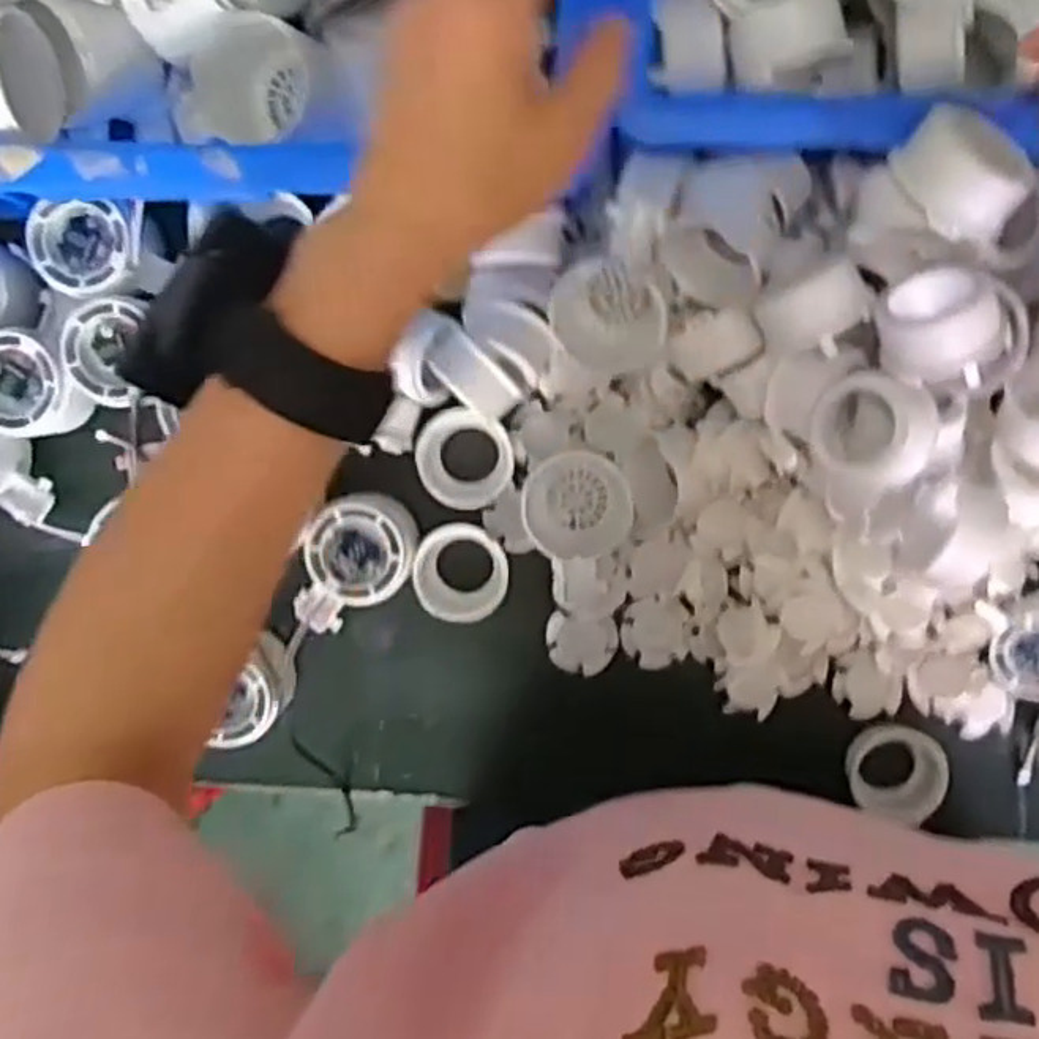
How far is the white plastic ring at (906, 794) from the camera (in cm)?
57.0
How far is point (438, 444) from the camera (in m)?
0.55
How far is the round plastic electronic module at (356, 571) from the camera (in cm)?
55.1
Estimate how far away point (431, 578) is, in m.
0.56
